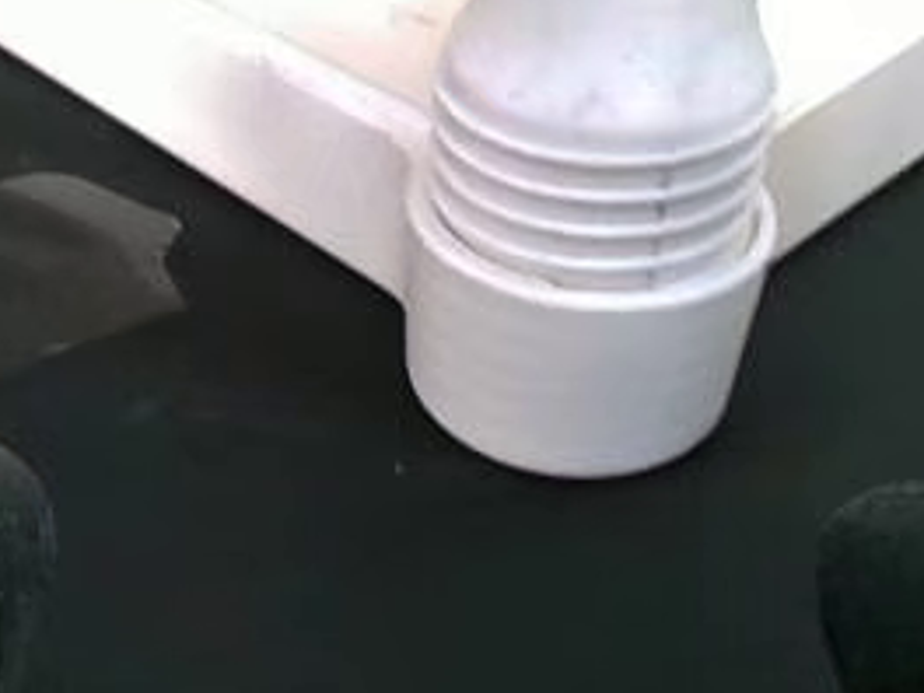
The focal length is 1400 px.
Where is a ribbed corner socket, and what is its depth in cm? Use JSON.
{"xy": [589, 260], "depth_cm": 17.1}
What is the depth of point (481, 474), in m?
0.196
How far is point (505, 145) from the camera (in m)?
0.166
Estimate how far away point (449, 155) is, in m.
0.179
